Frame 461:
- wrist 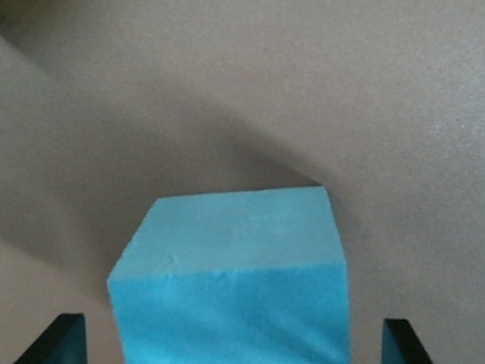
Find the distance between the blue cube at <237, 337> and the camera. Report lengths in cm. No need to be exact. 13 centimetres
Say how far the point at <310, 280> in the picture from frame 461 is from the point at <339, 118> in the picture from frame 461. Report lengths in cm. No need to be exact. 7 centimetres
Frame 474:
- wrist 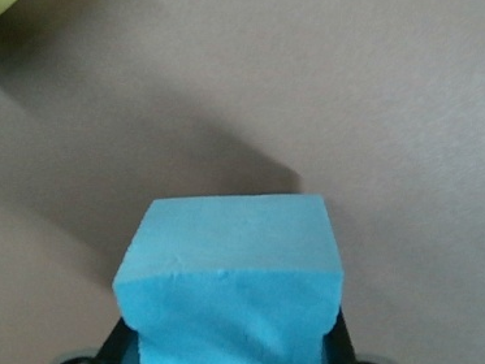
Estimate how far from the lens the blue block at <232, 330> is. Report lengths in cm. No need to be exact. 14 centimetres
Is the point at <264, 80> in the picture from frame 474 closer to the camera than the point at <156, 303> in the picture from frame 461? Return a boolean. false
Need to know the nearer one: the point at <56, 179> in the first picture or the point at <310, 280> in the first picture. the point at <310, 280> in the first picture
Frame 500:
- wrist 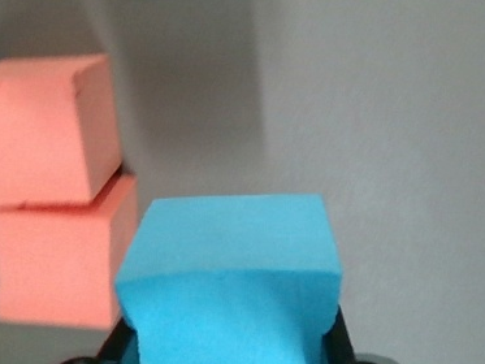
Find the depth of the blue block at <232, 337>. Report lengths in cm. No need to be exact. 14 centimetres
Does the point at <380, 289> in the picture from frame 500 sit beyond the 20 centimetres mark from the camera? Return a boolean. true
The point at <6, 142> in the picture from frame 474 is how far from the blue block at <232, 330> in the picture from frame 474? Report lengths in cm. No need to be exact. 12 centimetres
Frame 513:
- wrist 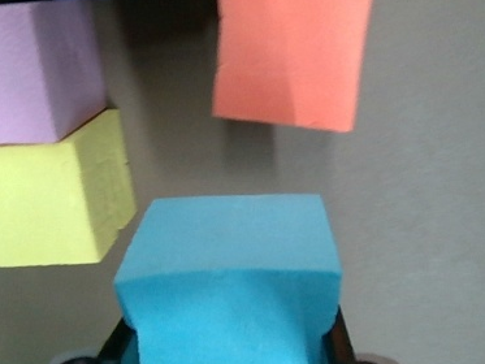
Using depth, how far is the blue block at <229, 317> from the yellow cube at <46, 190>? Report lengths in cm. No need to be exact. 14 centimetres
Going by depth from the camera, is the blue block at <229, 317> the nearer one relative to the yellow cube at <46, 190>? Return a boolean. true
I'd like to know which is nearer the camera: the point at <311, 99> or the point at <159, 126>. the point at <311, 99>
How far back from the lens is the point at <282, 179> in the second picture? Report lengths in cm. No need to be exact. 20 centimetres
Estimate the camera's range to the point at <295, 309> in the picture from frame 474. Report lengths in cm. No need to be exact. 13 centimetres
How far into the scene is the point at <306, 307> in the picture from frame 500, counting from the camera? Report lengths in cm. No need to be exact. 13 centimetres
